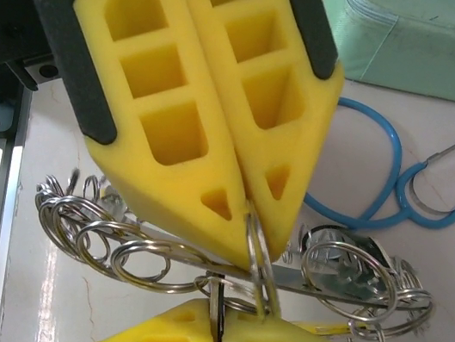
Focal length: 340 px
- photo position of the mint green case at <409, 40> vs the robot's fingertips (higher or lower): higher
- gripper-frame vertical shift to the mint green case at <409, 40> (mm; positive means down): -60
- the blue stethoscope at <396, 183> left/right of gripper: right
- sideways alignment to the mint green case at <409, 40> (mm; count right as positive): 201
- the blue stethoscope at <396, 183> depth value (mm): 345
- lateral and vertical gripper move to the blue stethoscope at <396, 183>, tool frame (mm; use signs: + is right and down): 185, 70
